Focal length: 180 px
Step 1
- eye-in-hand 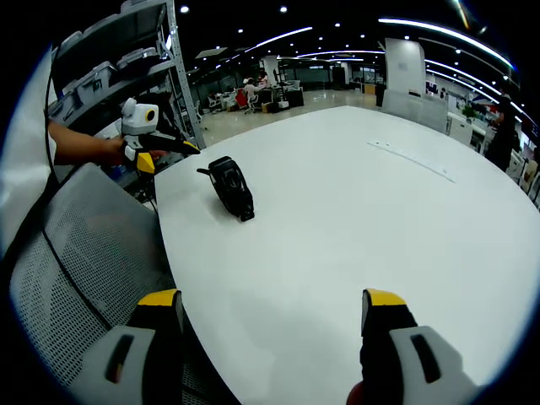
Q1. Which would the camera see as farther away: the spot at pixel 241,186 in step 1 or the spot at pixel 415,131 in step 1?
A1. the spot at pixel 415,131 in step 1

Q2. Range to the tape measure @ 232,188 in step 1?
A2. ~269 millimeters

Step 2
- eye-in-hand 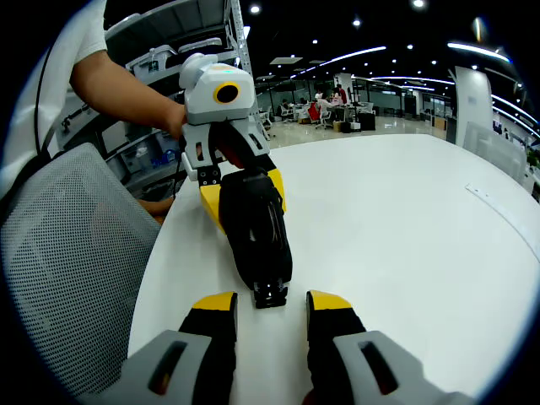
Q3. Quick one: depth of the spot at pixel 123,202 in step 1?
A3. ~244 millimeters

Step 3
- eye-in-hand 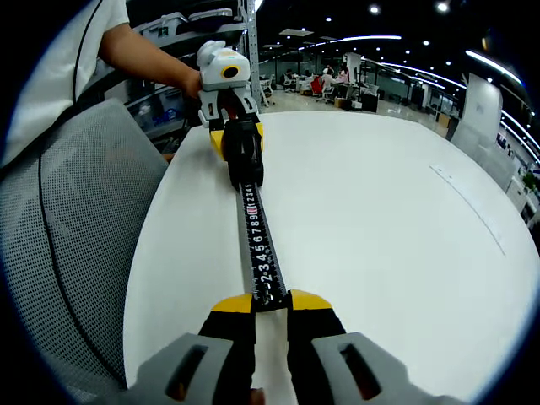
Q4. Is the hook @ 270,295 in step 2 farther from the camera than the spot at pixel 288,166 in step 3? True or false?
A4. false

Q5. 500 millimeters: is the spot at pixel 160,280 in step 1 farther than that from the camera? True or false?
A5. false

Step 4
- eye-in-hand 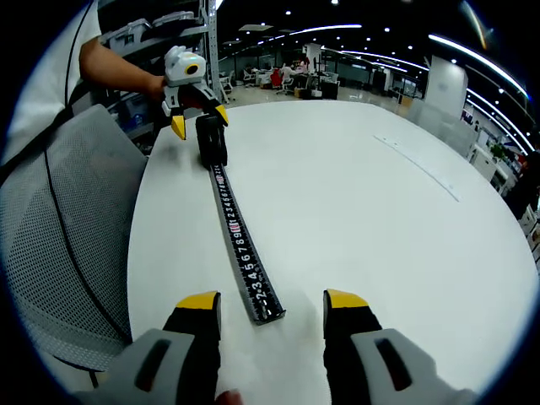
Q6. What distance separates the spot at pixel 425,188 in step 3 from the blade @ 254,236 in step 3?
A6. ~310 millimeters

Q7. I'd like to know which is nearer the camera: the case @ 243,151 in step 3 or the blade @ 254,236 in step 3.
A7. the blade

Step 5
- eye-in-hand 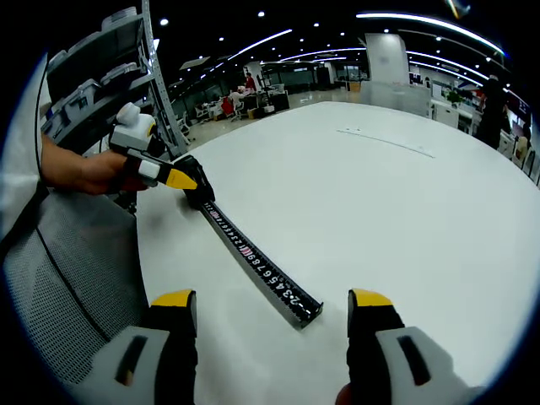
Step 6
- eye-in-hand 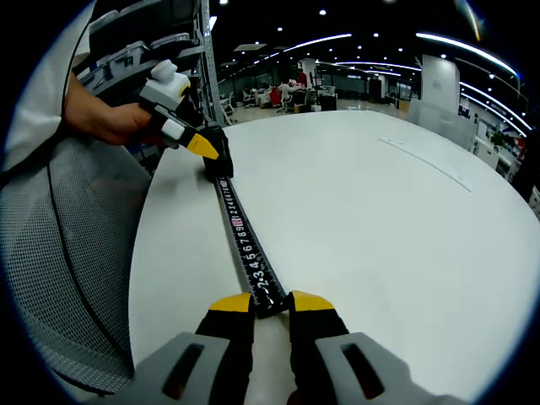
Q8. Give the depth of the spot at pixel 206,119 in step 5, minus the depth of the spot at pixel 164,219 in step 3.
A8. 5113 millimeters

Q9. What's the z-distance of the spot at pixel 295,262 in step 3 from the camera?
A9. ~160 millimeters

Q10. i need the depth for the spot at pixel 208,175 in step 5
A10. ~400 millimeters

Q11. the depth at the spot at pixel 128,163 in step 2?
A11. ~1030 millimeters

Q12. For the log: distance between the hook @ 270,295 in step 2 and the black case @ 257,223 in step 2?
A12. ~57 millimeters

